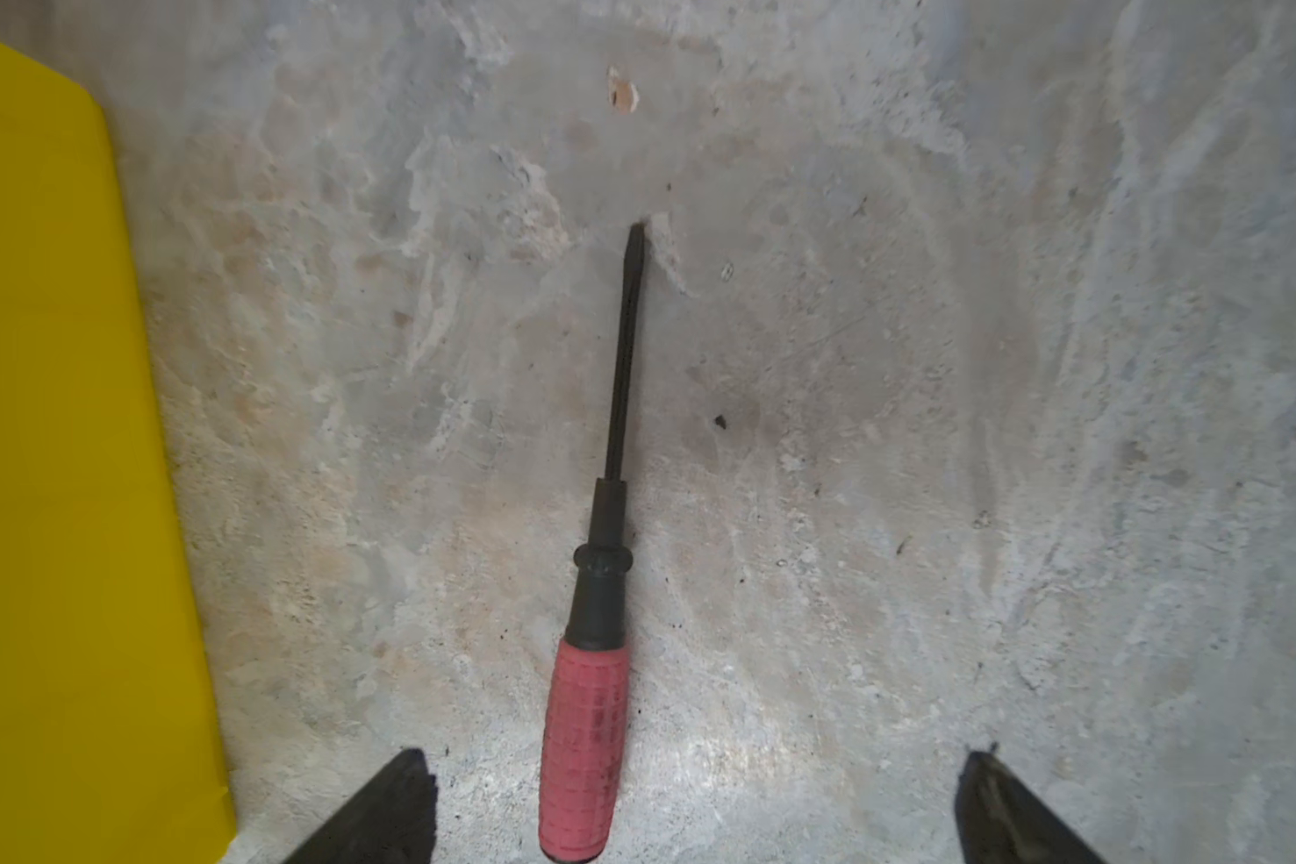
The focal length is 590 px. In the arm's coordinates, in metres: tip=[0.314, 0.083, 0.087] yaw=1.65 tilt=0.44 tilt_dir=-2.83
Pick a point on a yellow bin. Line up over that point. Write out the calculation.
Yellow bin: pixel (54, 810)
Going straight down, the gripper lands at: (717, 614)
Gap right in the image ≈ -0.147 m
Gap up in the image ≈ -0.027 m
Image right, in the arm's axes = (cos(yaw), sin(yaw)) = (cos(1.65), sin(1.65)) = (-0.079, 0.997)
Image up, in the arm's axes = (-sin(yaw), cos(yaw)) = (-0.997, -0.079)
Move = gap right * image right + gap up * image up = -0.147 * (-0.079, 0.997) + (-0.027) * (-0.997, -0.079) = (0.039, -0.144) m
Goal = tip + move = (0.314, 0.083) + (0.039, -0.144) = (0.353, -0.061) m
Distance to move = sqrt(0.039^2 + (-0.144)^2) = 0.149 m
Lined up to begin with (within 0.02 m)? 0.149 >= 0.02, so no
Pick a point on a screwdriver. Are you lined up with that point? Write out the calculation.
Screwdriver: pixel (592, 660)
Going straight down, the gripper lands at: (717, 614)
Gap right in the image ≈ -0.033 m
Gap up in the image ≈ -0.007 m
Image right, in the arm's axes = (cos(yaw), sin(yaw)) = (cos(1.65), sin(1.65)) = (-0.079, 0.997)
Image up, in the arm's axes = (-sin(yaw), cos(yaw)) = (-0.997, -0.079)
Move = gap right * image right + gap up * image up = -0.033 * (-0.079, 0.997) + (-0.007) * (-0.997, -0.079) = (0.010, -0.032) m
Goal = tip + move = (0.314, 0.083) + (0.010, -0.032) = (0.324, 0.051) m
Distance to move = sqrt(0.010^2 + (-0.032)^2) = 0.034 m
Lined up (within 0.02 m)? 0.034 >= 0.02, so no
